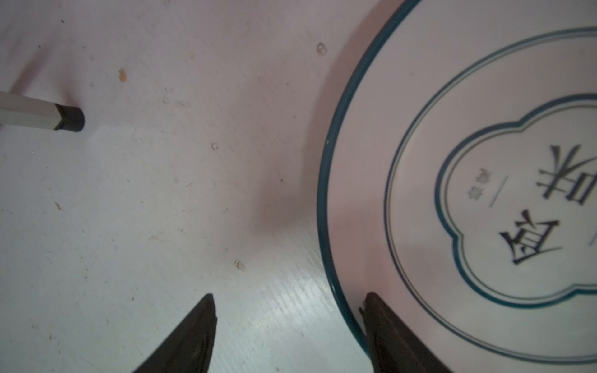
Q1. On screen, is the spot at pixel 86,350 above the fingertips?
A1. No

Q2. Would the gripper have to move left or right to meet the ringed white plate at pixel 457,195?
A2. Right

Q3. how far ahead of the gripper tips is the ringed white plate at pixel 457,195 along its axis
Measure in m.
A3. 0.022 m

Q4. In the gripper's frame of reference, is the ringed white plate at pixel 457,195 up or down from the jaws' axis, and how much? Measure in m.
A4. 0.041 m up

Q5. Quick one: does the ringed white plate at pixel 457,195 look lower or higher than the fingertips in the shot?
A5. Higher

